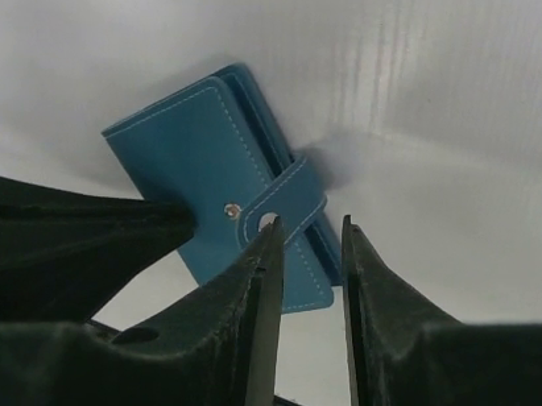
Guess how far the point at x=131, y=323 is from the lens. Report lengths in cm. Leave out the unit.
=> 32.8
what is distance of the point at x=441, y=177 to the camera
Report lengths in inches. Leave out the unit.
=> 7.2
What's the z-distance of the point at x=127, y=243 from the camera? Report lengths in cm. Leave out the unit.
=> 20.7
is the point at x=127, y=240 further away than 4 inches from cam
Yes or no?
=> Yes.
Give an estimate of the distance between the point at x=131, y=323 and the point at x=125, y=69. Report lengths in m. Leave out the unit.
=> 0.165
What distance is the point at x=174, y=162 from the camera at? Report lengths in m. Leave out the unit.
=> 0.222
